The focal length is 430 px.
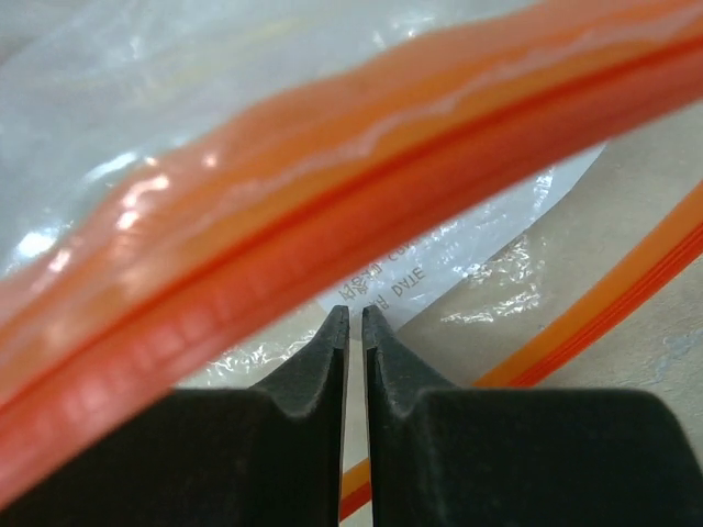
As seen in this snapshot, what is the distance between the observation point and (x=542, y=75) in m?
0.129

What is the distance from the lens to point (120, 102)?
0.214 meters

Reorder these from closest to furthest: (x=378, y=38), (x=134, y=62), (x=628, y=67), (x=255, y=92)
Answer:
(x=628, y=67) → (x=378, y=38) → (x=255, y=92) → (x=134, y=62)

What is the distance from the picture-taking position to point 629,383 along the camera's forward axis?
129 millimetres

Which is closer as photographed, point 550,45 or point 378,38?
point 550,45

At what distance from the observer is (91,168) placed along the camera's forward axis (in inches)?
9.04

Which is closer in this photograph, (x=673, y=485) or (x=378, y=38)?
(x=673, y=485)

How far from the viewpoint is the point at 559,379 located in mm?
135

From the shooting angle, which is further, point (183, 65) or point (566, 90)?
point (183, 65)

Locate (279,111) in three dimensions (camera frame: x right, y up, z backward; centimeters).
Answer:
(-3.1, 6.2, -16.8)

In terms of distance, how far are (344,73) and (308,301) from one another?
8.6 cm

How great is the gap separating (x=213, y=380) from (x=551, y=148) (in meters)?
0.159

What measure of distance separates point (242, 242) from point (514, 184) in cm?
10.3

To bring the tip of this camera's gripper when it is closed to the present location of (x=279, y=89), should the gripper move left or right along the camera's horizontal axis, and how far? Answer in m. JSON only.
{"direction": "left", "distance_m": 0.030}

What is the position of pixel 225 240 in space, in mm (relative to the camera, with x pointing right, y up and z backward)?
(-54, 12, -175)

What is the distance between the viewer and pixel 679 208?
4.75 inches

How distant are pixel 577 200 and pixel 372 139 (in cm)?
6.9

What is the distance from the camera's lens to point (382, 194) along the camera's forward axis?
0.495 feet

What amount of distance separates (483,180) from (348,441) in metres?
0.104

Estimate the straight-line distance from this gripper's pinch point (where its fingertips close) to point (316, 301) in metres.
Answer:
0.022

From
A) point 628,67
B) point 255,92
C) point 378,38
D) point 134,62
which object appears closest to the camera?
point 628,67

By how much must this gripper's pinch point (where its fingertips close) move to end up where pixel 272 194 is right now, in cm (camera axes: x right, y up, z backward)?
(-3.2, 4.5, -1.7)

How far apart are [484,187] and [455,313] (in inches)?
1.70

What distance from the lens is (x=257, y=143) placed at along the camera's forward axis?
0.172 metres

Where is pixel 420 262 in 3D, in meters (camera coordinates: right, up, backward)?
(0.021, 0.002, -0.150)

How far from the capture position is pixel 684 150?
0.119m

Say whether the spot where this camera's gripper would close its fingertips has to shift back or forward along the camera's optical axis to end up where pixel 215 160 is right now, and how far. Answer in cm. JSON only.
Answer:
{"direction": "forward", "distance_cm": 3.4}
